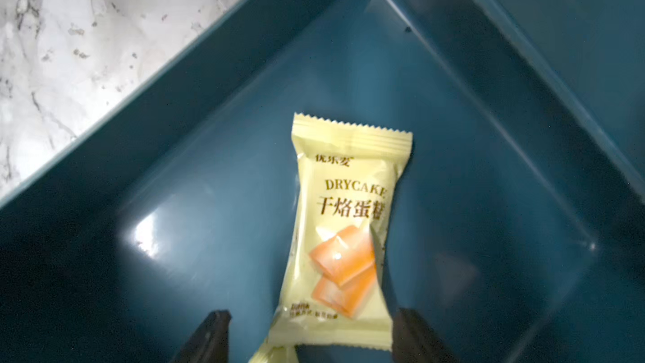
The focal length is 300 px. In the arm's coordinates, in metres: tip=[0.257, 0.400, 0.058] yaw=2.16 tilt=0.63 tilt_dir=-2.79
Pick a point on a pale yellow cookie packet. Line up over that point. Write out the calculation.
Pale yellow cookie packet: at (351, 157)
Going straight down, the gripper lands at: (293, 304)
Gap right in the image ≈ 0.026 m
Gap up in the image ≈ 0.056 m
Image right, in the arm's axes = (cos(yaw), sin(yaw)) = (cos(2.16), sin(2.16)) = (-0.556, 0.831)
Image up, in the arm's axes = (-sin(yaw), cos(yaw)) = (-0.831, -0.556)
Move = gap right × image right + gap up × image up = 0.026 × (-0.556, 0.831) + 0.056 × (-0.831, -0.556) = (-0.061, -0.010) m
Target = tip + move = (0.257, 0.400) + (-0.061, -0.010) = (0.196, 0.390) m
Length of the move = √((-0.061)² + (-0.010)²) = 0.062 m
Already lined up (within 0.02 m)? 0.062 ≥ 0.02, so no
